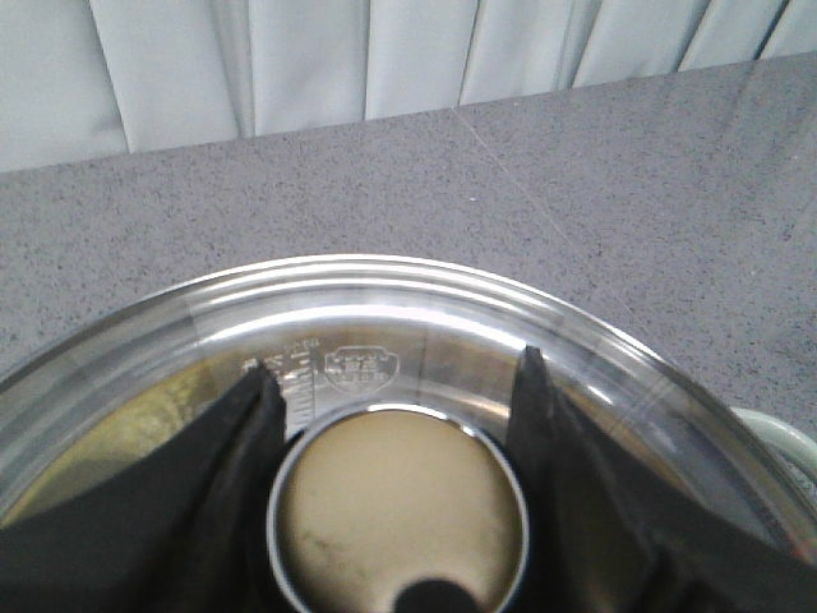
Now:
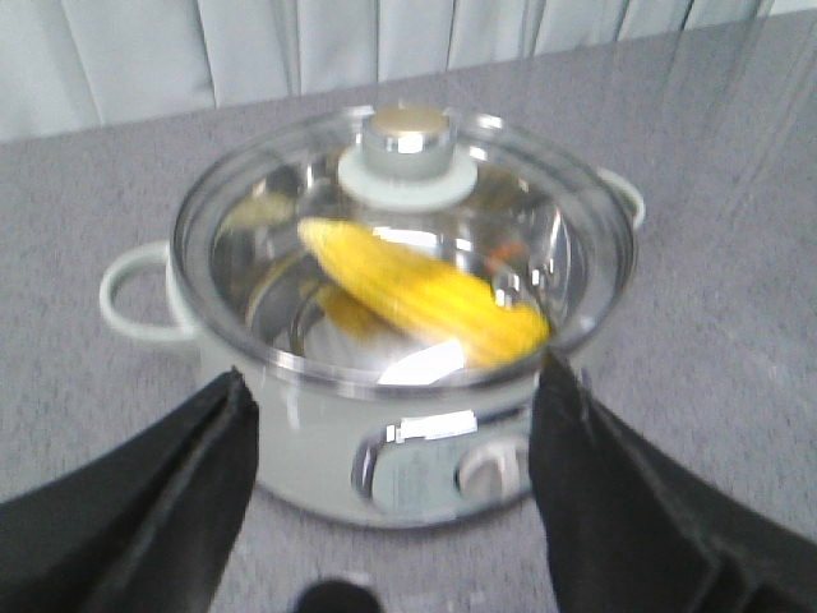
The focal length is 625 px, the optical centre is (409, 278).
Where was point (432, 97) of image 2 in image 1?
[437, 147]
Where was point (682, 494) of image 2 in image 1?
on the gripper
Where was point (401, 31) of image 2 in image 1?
[399, 53]
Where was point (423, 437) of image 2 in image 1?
out of view
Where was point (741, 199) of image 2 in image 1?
out of view
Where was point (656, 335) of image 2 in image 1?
out of view
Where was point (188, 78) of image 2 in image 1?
[83, 113]
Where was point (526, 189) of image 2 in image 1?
hidden
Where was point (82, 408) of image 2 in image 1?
out of view
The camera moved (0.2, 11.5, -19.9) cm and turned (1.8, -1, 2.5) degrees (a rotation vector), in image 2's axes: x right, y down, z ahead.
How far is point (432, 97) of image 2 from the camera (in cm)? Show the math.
Same point in image 1: (437, 147)
Lens distortion: small
Corrected for the turn = (437, 147) rotated by (-1.8, 1, -2.5) degrees = (442, 166)
Shift in y = 166 - 97 = 69 px
Pixels from centre = 166 - 278 = -112 px
Depth = (focal length × move down - pixels from centre × move ahead) / shift = (625 × 11.5 - (-112) × (-19.9)) / 69 = (7187.5 - 2228.8) / 69 = 4958.7 / 69 = 71.9 cm
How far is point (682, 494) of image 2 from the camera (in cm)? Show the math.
Same point in image 1: it moves with the camera, so can't triangulate
Estimated depth ≈ 7.7 cm
